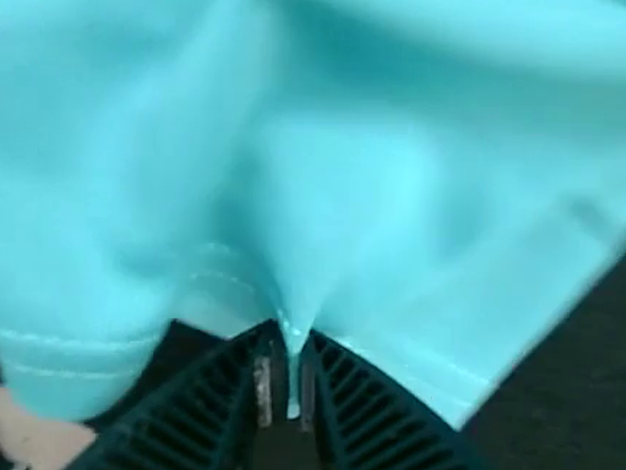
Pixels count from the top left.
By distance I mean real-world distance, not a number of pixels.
A straight line from pixel (23, 70) to pixel (502, 133) would be 9 cm long.
Looking at pixel (164, 287) and pixel (23, 70), the camera sits closer to pixel (23, 70).
The vector from pixel (164, 287) to pixel (434, 443) has a length of 8 cm.
The distance between the lens and pixel (502, 133) is 13 cm.
Between pixel (146, 418) and pixel (250, 138), the one that lies farther from the camera is pixel (250, 138).
The additional distance from the camera to pixel (233, 130), beyond pixel (434, 443), is 4 cm.
